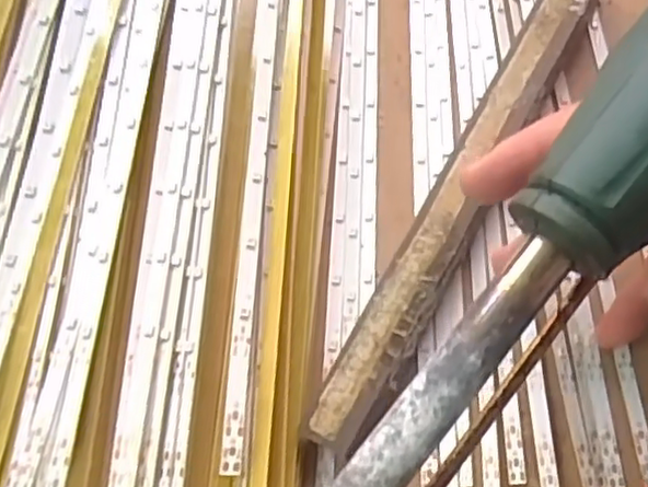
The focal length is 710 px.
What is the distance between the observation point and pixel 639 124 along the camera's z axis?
0.471ft

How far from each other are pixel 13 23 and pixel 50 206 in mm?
89

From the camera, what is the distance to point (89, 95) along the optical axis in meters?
0.287

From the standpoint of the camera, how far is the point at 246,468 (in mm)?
235

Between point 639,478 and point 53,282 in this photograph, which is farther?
point 53,282

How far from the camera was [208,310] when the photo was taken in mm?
249

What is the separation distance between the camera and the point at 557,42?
0.271 m

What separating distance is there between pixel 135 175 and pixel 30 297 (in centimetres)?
5.2

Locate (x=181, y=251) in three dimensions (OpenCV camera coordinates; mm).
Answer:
(-45, 3, 256)

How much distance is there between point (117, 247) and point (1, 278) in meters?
0.043

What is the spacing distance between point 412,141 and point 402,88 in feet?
0.088

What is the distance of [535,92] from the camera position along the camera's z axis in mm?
266

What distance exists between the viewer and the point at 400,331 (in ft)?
0.810

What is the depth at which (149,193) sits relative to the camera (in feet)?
0.868

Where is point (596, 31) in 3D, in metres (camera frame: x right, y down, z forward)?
(0.116, -0.090, 0.286)

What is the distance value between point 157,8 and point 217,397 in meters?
0.150

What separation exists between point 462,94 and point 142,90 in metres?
0.122

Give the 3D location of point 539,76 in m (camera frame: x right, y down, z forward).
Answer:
(0.084, -0.065, 0.267)

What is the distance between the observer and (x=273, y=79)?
0.943 feet
